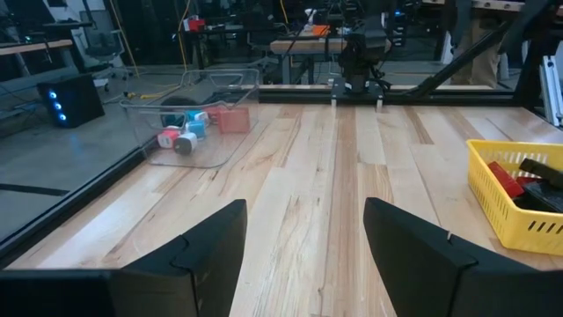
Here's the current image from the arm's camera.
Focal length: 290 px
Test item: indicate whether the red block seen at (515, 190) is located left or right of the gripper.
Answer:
Right.
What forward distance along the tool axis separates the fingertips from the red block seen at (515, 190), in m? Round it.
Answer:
0.18 meters.
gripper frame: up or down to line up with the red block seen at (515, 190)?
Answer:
Down.
